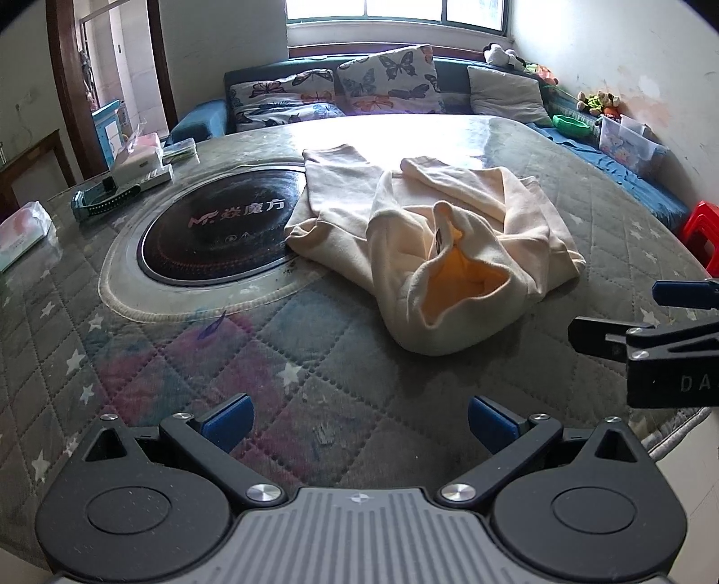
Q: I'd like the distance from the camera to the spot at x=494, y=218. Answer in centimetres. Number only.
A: 31.6
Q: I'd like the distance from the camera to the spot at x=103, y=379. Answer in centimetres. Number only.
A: 18.9
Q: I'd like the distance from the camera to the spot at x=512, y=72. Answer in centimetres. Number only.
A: 175.6
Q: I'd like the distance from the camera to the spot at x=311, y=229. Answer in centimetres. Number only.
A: 27.8
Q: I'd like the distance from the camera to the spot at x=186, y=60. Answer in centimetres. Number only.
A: 137.4
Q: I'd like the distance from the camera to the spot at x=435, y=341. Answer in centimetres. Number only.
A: 18.8
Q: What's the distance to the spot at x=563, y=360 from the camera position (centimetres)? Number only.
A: 20.0
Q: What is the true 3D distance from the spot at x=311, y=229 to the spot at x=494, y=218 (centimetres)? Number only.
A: 18.5
